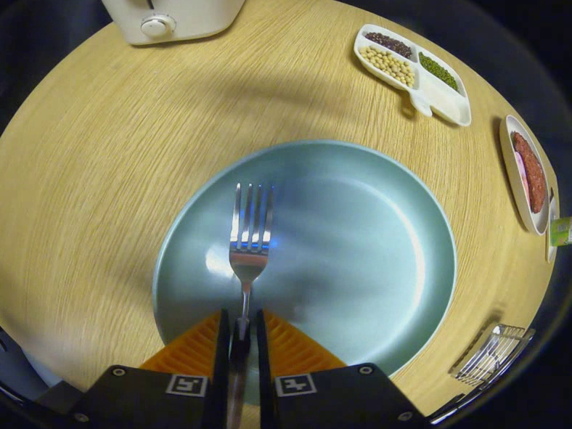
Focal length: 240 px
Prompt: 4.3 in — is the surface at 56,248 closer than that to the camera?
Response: No

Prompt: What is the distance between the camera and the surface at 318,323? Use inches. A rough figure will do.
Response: Around 6 in

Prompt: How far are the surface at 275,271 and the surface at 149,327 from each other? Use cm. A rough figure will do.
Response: Around 11 cm

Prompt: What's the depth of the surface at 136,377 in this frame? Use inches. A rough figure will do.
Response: Around 2 in

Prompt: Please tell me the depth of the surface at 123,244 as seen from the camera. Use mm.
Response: Around 147 mm

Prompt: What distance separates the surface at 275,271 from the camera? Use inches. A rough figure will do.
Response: Around 6 in

